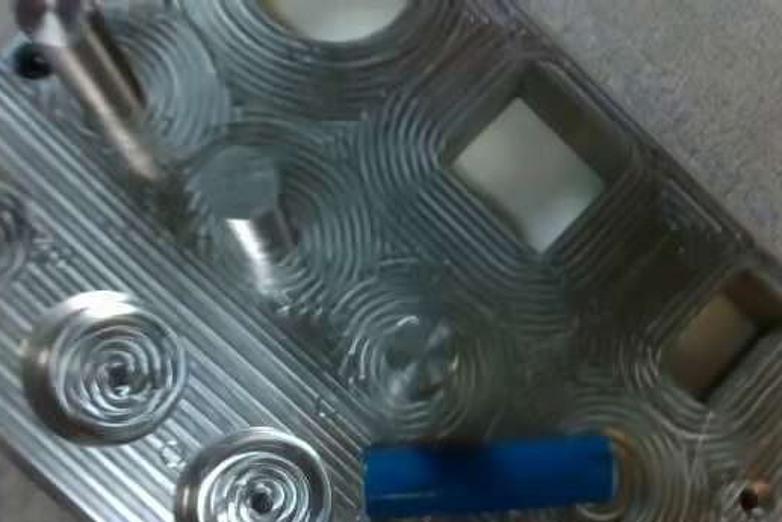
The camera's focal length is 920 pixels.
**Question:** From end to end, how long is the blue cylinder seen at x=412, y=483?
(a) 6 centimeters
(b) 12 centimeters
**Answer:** a

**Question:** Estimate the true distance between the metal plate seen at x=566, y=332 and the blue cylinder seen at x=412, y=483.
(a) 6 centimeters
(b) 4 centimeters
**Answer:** a

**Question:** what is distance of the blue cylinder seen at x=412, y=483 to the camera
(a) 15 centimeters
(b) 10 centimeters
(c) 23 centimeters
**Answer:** c

